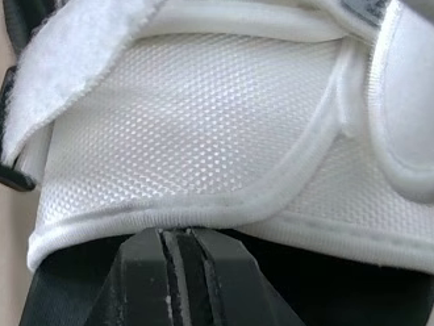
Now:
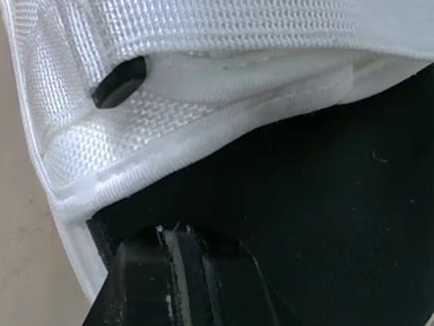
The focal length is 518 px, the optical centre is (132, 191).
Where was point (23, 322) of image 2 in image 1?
out of view
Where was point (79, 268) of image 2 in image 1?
out of view
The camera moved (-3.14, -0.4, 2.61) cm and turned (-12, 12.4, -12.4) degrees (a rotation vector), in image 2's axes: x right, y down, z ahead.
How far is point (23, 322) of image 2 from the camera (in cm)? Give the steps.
Match in image 1: out of view, so can't triangulate
Depth ~ 10.8 cm
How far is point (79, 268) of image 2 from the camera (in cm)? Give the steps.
Match in image 1: out of view, so can't triangulate
Depth ~ 10.7 cm
